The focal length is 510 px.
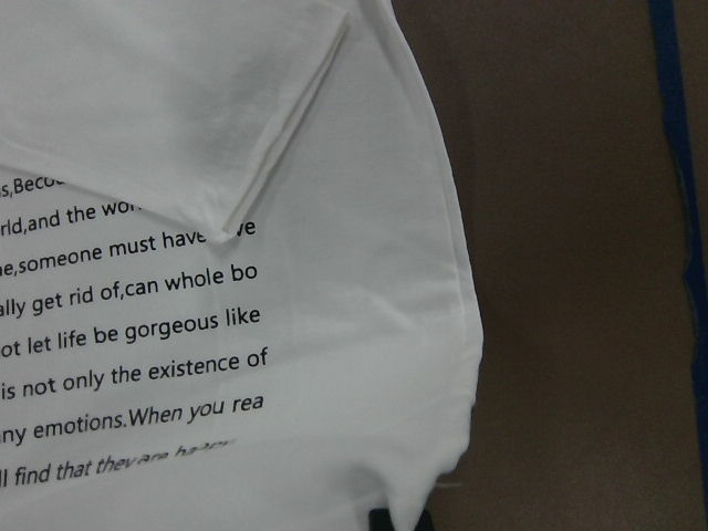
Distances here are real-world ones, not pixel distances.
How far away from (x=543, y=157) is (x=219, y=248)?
162mm

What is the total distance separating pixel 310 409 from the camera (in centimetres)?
24.7

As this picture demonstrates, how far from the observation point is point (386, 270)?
0.801ft

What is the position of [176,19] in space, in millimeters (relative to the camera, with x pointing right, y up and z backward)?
(-91, 124, -260)

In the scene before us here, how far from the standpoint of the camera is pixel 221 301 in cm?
25.9

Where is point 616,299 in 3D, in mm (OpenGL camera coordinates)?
(116, -16, -227)

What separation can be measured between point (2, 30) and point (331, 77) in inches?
7.48

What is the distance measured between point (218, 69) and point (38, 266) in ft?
0.476

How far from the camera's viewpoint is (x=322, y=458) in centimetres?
21.9

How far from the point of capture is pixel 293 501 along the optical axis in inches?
8.40

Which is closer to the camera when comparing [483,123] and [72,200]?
[483,123]

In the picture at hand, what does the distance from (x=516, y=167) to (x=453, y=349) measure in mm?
88

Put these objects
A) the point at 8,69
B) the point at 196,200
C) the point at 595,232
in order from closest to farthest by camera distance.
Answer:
the point at 595,232 < the point at 196,200 < the point at 8,69

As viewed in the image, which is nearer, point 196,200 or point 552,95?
point 552,95

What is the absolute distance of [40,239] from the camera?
277 mm

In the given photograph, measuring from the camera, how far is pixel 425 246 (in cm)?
24.0

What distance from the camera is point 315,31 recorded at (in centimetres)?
24.7

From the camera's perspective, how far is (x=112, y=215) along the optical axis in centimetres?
27.1

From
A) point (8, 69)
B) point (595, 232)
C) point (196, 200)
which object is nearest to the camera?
point (595, 232)

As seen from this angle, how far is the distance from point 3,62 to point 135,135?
0.092 meters

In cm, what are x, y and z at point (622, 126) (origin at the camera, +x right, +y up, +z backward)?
(11.7, 6.0, -22.5)

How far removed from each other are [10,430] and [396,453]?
8.66 inches
